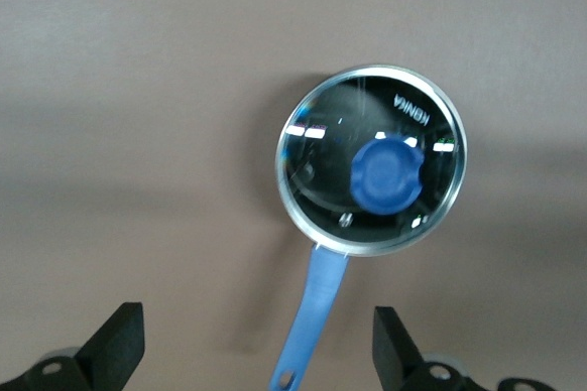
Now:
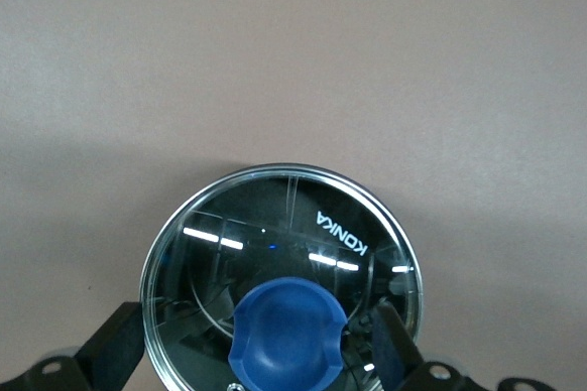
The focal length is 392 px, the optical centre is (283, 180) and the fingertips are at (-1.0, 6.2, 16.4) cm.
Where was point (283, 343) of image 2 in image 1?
[383, 177]
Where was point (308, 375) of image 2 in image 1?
[400, 195]
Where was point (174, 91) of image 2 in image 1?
[263, 21]
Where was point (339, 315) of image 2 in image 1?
[418, 157]
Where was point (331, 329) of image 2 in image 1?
[413, 165]
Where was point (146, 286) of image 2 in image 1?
[280, 155]
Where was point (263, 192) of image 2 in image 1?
[357, 85]
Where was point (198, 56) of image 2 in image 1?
out of view
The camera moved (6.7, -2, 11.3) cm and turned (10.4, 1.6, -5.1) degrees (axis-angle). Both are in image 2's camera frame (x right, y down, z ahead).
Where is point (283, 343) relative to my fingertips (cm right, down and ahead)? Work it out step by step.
In image 1: (383, 177)
Lens distortion: small
With the camera's turn undone = (383, 177) rotated by (-10.4, -1.6, 5.1) degrees = (370, 257)
Parallax in x = 370 - 283 = 87 px
Pixels from centre = 370 - 283 = 87 px
Depth = (focal length · move right - pixels from centre · move ahead) / parallax = (392 · 6.7 - 87 · 11.3) / 87 = (2626.4 - 983.1) / 87 = 1643.3 / 87 = 18.9 cm
Right of the camera = (x - centre x) · depth / focal length = (283 - 283) · 18.9 / 392 = 0.0 cm
Down from the camera = (y - centre y) · depth / focal length = (343 - 180) · 18.9 / 392 = 7.9 cm
From the fingertips = (right, down, depth) - fingertips = (0.0, 7.9, 18.9) - (-1.0, 6.2, 16.4) = (1.0, 1.7, 2.5) cm
Is that point where the fingertips would close? no
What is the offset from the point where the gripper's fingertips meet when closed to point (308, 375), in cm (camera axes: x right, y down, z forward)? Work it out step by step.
In image 1: (400, 195)
Lens distortion: small
With the camera's turn undone = (400, 195) rotated by (-10.4, -1.6, 5.1) degrees = (386, 277)
Parallax in y = 277 - 375 = -98 px
Pixels from centre = 277 - 180 = 97 px
Depth = (focal length · move down - pixels from centre · move ahead) / parallax = (392 · (-2) - 97 · 11.3) / (-98) = (-784 - 1096.1) / (-98) = -1880.1 / (-98) = 19.2 cm
Right of the camera = (x - centre x) · depth / focal length = (308 - 283) · 19.2 / 392 = 1.2 cm
Down from the camera = (y - centre y) · depth / focal length = (375 - 180) · 19.2 / 392 = 9.6 cm
From the fingertips = (right, down, depth) - fingertips = (1.2, 9.6, 19.2) - (-1.0, 6.2, 16.4) = (2.2, 3.4, 2.8) cm
Is that point where the fingertips would close? no
